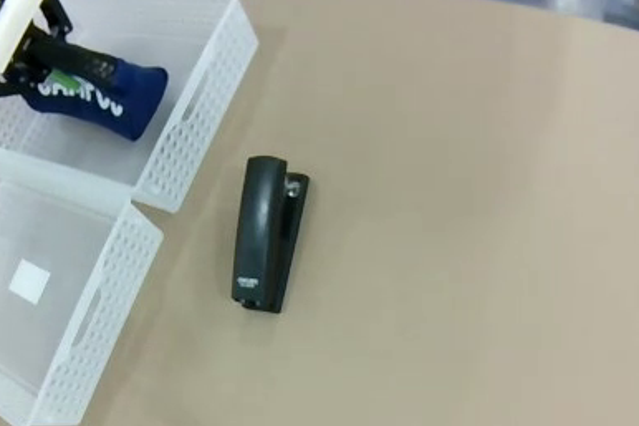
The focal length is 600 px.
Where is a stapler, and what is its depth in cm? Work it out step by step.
Location: (265, 231)
Edges: (250, 309), (280, 160)
Apparent size = sqrt((280 - 250)^2 + (309 - 160)^2) = 152 px
Actual size: about 11.6 cm
Distance from the camera = focal length * actual size / apparent size = 600 * 11.6 / 152 = 45.8 cm
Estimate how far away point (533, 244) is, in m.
0.40
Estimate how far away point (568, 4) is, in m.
1.36
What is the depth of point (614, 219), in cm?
37.9
